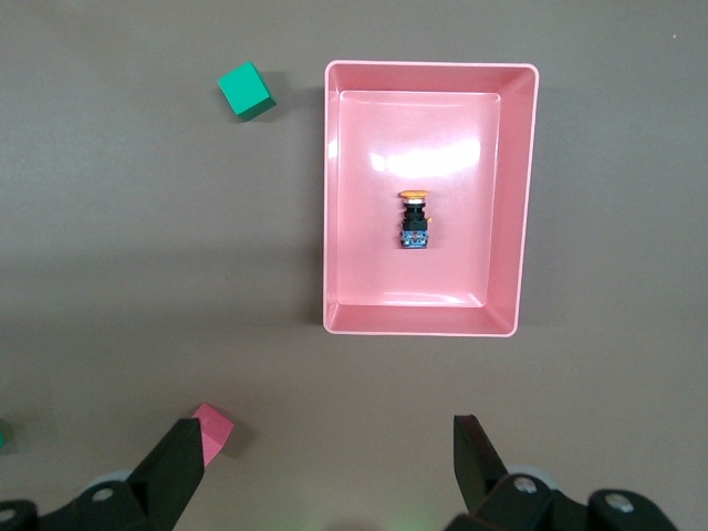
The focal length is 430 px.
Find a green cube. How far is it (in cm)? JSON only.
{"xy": [247, 93], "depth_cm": 53.0}
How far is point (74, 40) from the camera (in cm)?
56.6
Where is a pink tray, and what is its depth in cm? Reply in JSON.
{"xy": [444, 129], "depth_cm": 58.0}
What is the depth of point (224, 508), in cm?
70.1
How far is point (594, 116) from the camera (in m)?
0.574
